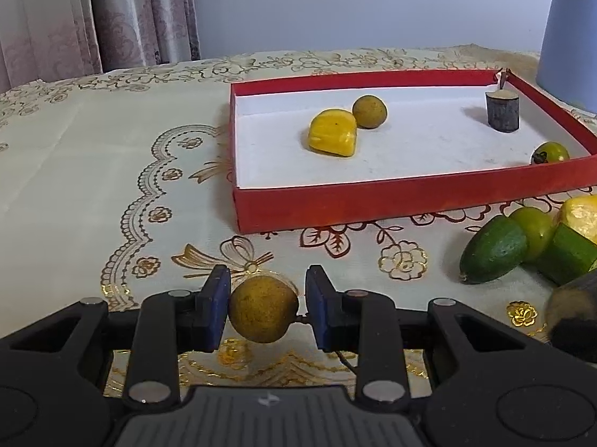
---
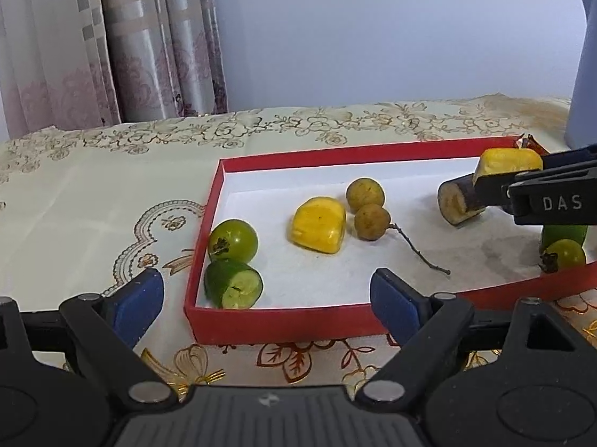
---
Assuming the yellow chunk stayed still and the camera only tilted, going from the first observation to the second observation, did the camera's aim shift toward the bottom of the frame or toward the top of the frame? toward the top of the frame
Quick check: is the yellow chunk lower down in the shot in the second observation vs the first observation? yes
